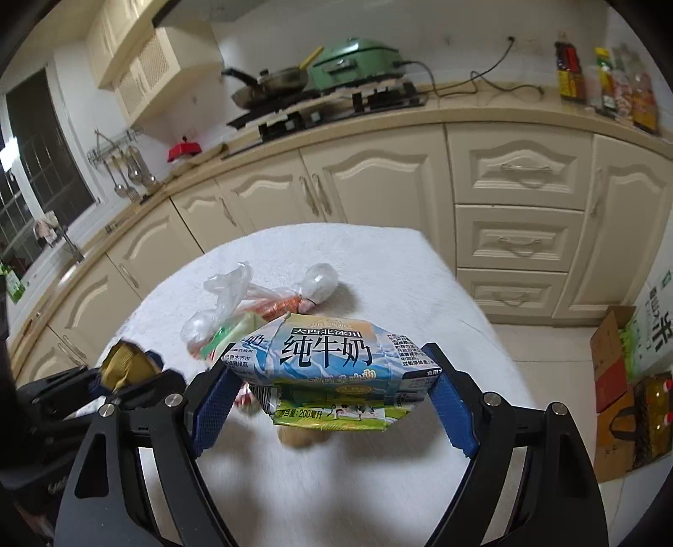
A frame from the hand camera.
**Question:** What's the z-distance of the spot at (x=306, y=76) from the camera? In m, please. Just the number.
**Answer:** 0.712

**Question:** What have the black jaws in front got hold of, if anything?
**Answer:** They are holding a soft blue, white and green packet with Chinese writing on it.

**Question:** Depth of the spot at (x=460, y=187) from the viewer? In m, please. Just the number.
**Answer:** 0.562

**Question:** I want to know how far the spot at pixel (x=358, y=253) is from the camera. In m, please. Just the number.
**Answer:** 0.271

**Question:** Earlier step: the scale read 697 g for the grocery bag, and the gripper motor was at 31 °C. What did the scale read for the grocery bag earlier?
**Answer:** 697 g

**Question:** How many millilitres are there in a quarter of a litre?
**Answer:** 250 millilitres

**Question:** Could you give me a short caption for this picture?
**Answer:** Gripper at work in a cream kitchen

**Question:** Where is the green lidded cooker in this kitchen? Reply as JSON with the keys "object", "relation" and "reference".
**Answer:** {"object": "green lidded cooker", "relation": "next to", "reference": "frying pan"}

